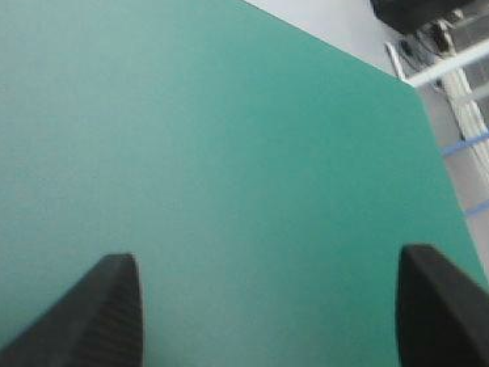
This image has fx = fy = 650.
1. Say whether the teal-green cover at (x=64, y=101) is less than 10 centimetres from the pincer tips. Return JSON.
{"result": false}
